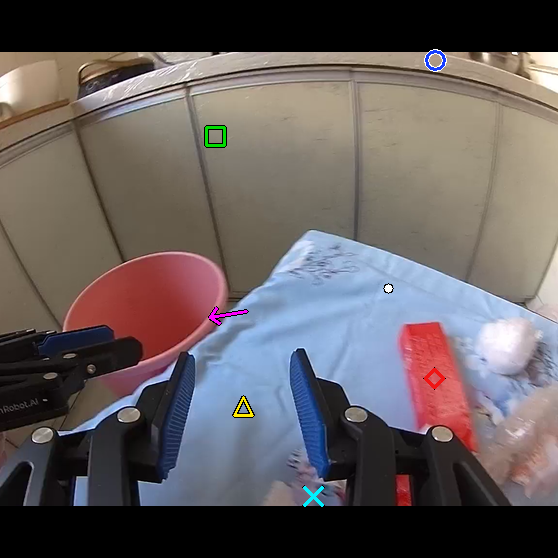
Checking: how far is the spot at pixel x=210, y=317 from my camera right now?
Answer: 31 centimeters.
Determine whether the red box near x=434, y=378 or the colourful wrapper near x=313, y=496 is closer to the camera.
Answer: The colourful wrapper.
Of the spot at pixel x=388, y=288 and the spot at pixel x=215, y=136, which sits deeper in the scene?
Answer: The spot at pixel x=215, y=136.
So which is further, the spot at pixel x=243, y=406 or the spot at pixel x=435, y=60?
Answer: The spot at pixel x=435, y=60.
